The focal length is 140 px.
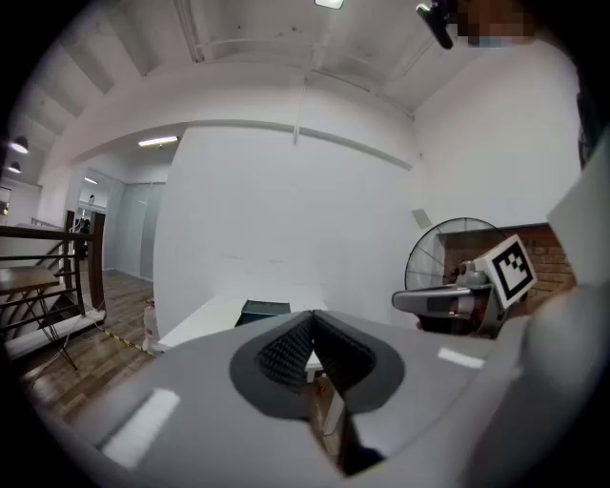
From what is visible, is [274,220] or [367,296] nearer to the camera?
[274,220]

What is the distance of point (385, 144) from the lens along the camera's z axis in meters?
1.13

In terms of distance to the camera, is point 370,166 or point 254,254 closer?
point 254,254

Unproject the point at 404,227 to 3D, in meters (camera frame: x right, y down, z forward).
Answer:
(0.919, -0.146, 1.195)

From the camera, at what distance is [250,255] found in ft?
3.06

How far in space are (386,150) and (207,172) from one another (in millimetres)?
1563

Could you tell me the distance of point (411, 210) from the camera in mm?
1222

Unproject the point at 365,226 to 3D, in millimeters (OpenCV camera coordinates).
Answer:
(474, -133, 1107)

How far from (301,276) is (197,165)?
116.1 cm

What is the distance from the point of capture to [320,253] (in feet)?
3.38

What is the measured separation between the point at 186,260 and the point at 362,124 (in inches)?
74.64

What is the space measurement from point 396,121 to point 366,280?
1.81 meters

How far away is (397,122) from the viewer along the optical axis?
1.22 meters

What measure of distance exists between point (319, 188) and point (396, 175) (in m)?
0.82

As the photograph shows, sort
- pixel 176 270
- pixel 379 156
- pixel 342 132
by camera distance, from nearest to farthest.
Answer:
pixel 176 270 → pixel 342 132 → pixel 379 156

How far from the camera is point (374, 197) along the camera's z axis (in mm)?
1134

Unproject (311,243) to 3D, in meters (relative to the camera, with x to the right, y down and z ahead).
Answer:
(0.032, 0.005, 1.017)

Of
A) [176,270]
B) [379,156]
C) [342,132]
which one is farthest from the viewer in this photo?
[379,156]

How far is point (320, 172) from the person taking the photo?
1.05 m

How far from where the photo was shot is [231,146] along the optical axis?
91.7 cm

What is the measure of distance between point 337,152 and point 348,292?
115.5 centimetres

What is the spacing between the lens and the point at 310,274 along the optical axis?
100.9 cm
